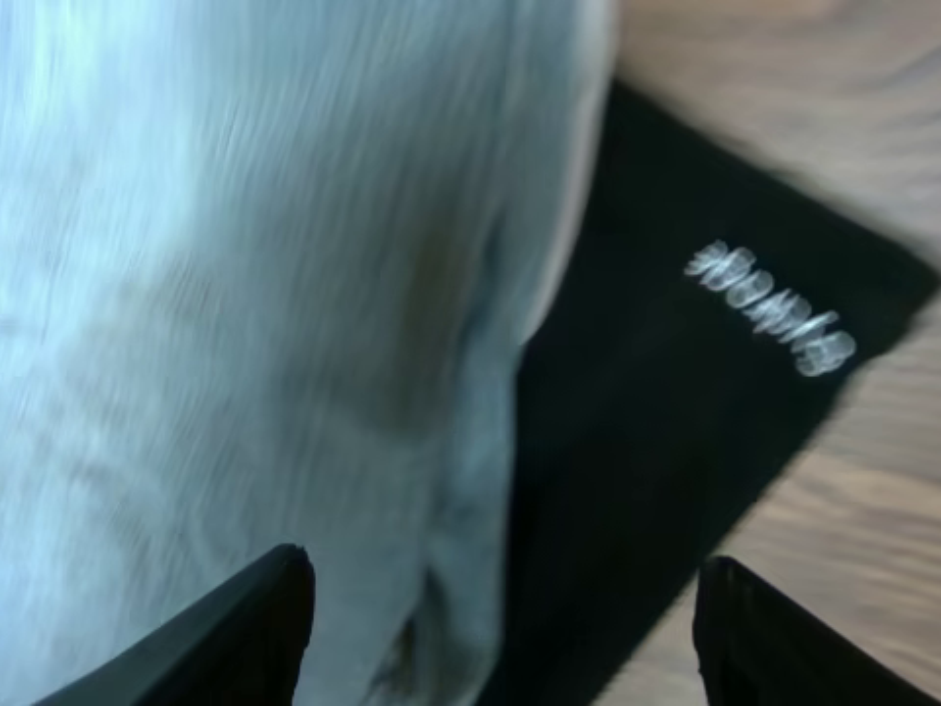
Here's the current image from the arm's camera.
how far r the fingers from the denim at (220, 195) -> ~0.102 m
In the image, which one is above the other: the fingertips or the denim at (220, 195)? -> the denim at (220, 195)
